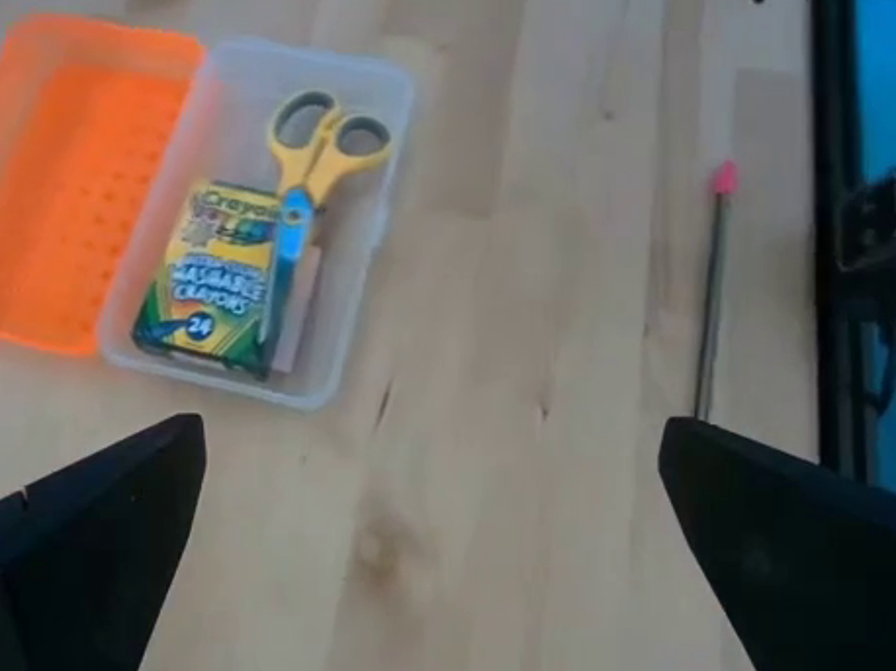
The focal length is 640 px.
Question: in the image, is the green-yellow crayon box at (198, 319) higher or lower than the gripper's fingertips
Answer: The green-yellow crayon box at (198, 319) is higher in the image.

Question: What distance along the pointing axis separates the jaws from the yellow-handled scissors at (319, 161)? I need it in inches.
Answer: Still 11.4 in.

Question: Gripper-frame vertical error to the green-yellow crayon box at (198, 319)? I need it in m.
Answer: The up/down move of the end effector in its own frame that lines it up with the green-yellow crayon box at (198, 319) is 0.045 m down.

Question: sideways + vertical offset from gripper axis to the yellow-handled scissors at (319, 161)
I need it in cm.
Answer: Aligning the claw with the yellow-handled scissors at (319, 161) in the end effector's frame takes 4.2 cm left and 3.0 cm up.

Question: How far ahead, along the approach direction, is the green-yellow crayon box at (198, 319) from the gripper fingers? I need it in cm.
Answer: Something like 21.8 cm.

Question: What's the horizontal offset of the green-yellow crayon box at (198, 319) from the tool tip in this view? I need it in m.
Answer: For the green-yellow crayon box at (198, 319): 0.101 m left.

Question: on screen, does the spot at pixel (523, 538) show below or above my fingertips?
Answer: The spot at pixel (523, 538) appears below the fingertips in the photo.

